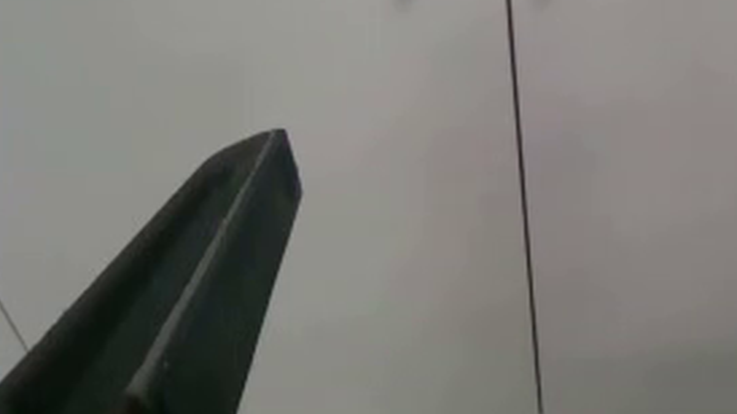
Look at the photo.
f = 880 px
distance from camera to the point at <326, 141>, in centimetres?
57.9cm.

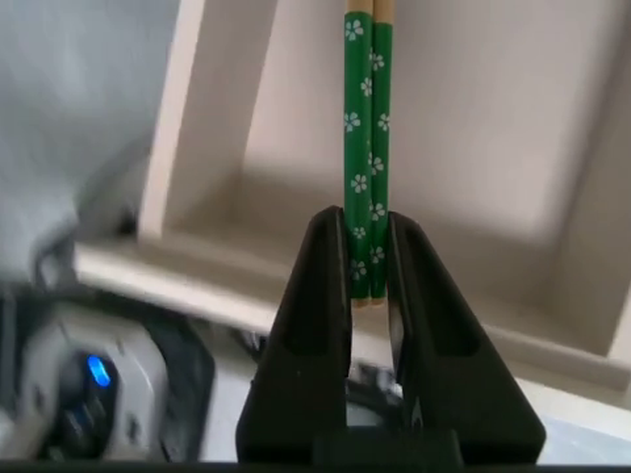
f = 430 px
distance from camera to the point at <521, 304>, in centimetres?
39.3cm.

